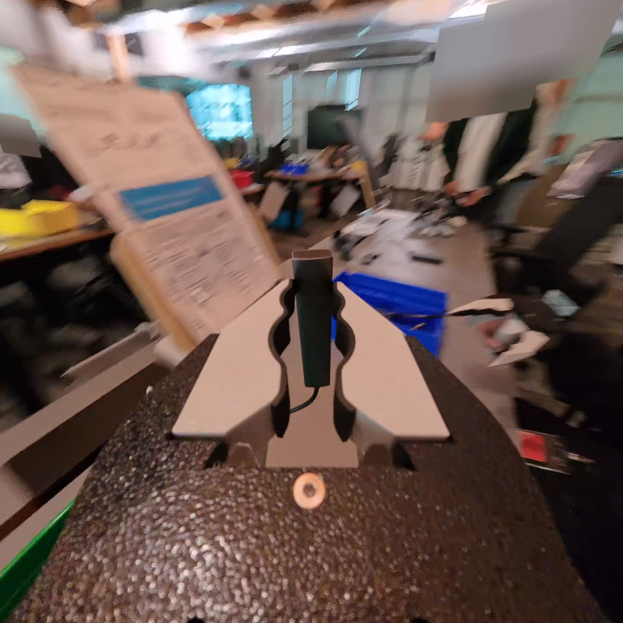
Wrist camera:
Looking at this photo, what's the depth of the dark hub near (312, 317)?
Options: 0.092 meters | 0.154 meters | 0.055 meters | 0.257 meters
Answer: 0.154 meters
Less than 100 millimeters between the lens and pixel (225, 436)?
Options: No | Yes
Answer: Yes
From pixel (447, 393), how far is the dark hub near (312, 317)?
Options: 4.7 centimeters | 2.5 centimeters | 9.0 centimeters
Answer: 9.0 centimeters
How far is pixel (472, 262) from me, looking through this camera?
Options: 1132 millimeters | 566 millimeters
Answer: 1132 millimeters
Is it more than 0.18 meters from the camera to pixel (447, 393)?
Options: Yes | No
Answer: No
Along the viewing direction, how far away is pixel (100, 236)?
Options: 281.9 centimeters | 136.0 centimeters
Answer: 136.0 centimeters
